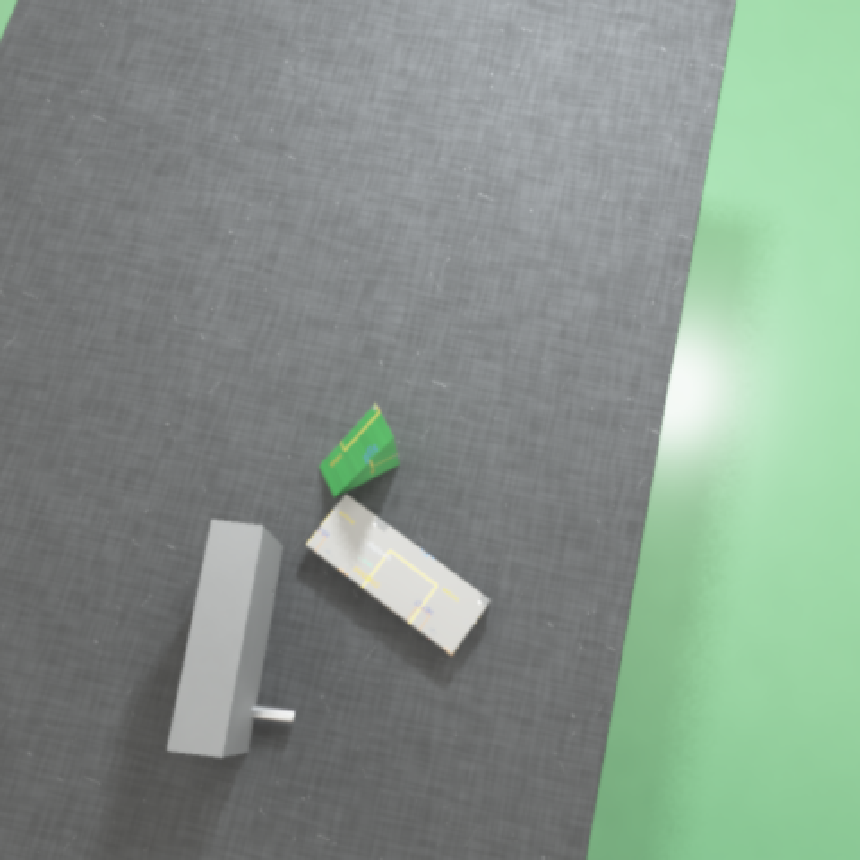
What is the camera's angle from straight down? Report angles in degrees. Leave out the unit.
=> 17
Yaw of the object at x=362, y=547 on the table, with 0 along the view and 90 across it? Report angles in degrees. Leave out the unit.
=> 49
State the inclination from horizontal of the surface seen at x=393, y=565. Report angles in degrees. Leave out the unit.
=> 0
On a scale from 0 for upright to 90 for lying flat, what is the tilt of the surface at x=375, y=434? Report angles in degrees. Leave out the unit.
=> 36
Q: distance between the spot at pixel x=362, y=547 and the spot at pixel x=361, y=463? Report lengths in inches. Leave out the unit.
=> 3.5
